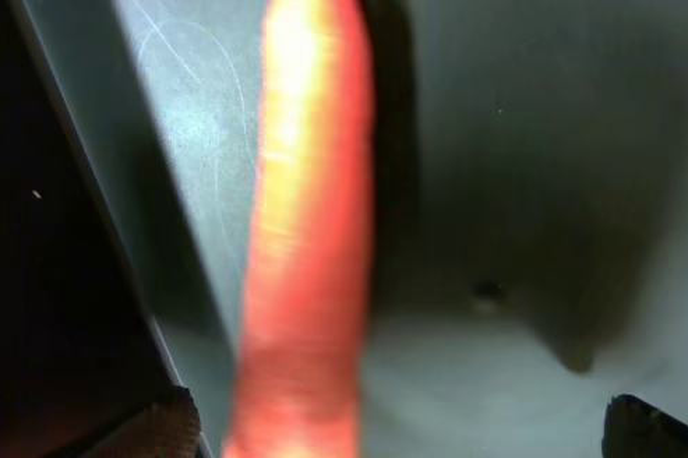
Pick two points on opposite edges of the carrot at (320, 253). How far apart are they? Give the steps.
Real size ≈ 2.2 cm
Opposite edges: (250, 247), (368, 258)
Size in the image = √((368 - 250)² + (258 - 247)²) = 119 px
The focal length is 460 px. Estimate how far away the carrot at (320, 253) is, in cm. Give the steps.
Distance = focal length · real size / size in the image = 460 · 2.2 / 119 = 8.5 cm
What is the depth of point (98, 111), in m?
0.091
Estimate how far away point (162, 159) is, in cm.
9.4
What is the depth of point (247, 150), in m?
0.091
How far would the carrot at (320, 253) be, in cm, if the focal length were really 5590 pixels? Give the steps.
Distance = focal length · real size / size in the image = 5590 · 2.2 / 119 = 103.3 cm
